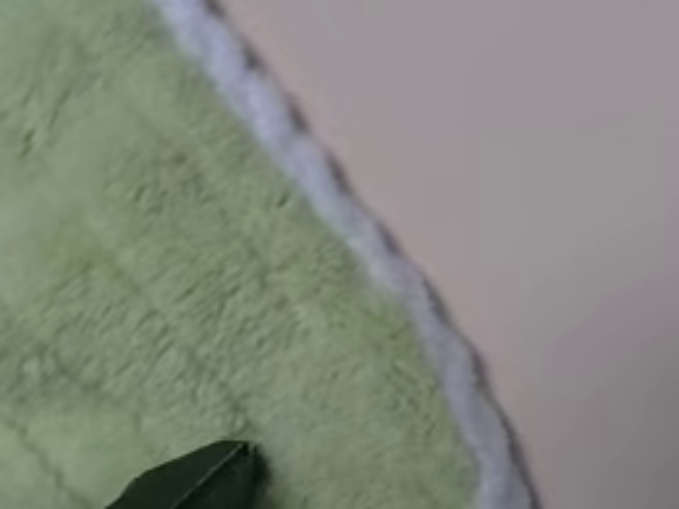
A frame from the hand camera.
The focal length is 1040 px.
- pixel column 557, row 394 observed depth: 13 centimetres.
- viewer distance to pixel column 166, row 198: 14 centimetres.
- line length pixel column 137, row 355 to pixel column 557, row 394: 5 centimetres.
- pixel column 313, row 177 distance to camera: 14 centimetres.
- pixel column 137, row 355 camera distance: 13 centimetres.
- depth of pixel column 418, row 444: 13 centimetres.
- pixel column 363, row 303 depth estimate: 13 centimetres.
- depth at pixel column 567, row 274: 13 centimetres.
